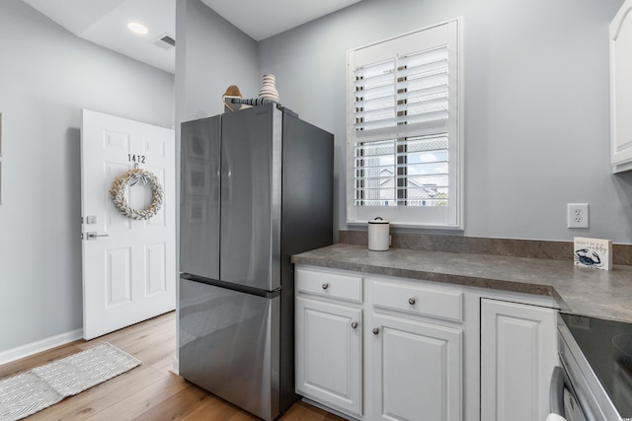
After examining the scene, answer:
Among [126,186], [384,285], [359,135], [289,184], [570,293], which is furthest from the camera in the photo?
[126,186]

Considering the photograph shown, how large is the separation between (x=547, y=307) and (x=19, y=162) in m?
3.49

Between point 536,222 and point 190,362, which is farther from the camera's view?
point 190,362

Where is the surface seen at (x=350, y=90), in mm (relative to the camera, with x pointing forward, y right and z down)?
(2107, 251, -887)

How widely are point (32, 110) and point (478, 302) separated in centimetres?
339

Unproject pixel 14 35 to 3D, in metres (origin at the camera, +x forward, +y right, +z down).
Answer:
(2.21, -2.33, -1.35)

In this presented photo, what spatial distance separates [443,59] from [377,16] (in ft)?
2.02

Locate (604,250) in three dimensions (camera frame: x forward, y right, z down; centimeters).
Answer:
(129, 131, 18)

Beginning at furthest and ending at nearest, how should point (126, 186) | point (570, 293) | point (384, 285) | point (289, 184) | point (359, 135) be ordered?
point (126, 186) > point (359, 135) > point (289, 184) > point (384, 285) > point (570, 293)

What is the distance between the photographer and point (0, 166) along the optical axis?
7.09ft

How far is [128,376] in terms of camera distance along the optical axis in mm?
2014

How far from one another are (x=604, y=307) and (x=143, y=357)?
2.77m

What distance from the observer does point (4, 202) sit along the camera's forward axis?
2.19m

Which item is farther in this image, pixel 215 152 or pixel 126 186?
pixel 126 186

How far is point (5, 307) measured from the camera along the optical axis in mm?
2195

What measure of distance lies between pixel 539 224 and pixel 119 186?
10.6 ft

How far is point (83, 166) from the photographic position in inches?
97.3

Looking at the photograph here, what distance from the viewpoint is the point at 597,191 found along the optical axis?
56.6 inches

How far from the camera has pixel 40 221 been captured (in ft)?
7.77

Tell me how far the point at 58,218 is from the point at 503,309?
129 inches

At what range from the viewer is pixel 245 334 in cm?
161

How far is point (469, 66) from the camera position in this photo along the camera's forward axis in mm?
1720

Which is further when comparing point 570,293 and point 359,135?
point 359,135
